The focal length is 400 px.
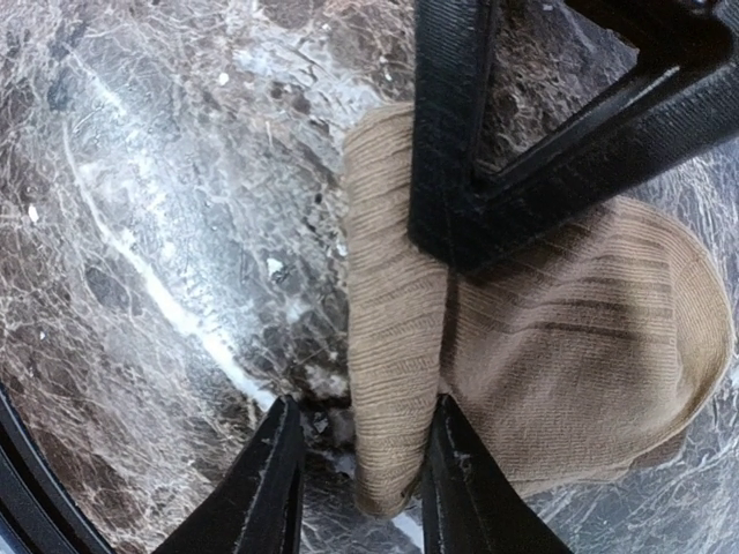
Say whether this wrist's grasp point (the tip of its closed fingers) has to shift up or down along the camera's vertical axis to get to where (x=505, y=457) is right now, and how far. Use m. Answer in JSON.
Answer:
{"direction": "down", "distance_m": 0.020}

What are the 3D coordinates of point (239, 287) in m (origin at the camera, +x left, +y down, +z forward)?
(0.028, 0.002, 0.090)

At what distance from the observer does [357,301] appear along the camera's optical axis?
83mm

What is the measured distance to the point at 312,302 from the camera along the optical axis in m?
0.09

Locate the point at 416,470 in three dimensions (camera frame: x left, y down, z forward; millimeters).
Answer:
(-13, 43, 82)

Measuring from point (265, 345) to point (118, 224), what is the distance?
0.05 meters

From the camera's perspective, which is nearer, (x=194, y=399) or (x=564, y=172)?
(x=564, y=172)

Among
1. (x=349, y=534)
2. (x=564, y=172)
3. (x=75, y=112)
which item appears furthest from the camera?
(x=349, y=534)

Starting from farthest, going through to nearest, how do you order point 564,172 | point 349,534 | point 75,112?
point 349,534 > point 75,112 > point 564,172

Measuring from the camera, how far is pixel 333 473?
9.8cm

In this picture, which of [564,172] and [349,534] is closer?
[564,172]

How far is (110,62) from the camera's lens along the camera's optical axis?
8.0cm

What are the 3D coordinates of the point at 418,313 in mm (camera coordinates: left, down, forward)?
(-13, 7, 81)

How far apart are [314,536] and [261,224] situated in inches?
3.54

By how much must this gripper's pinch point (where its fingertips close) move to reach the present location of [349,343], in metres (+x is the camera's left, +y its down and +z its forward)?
(0.003, -0.016, 0.004)

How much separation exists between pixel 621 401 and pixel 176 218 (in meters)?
0.13

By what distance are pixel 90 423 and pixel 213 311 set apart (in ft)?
0.17

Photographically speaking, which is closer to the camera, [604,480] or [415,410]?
[415,410]

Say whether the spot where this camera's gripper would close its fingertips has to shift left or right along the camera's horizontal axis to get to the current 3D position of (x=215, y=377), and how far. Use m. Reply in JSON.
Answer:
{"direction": "left", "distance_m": 0.037}

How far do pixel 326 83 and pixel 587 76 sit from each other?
2.95 inches

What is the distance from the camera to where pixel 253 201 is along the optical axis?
0.288 feet

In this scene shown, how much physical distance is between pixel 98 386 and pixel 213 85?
0.08m

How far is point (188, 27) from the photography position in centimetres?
8.1

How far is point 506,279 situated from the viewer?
0.09m

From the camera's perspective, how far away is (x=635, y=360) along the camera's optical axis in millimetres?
96

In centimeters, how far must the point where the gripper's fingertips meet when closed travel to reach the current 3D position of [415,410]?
1.1

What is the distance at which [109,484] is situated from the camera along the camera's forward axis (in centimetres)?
9.3
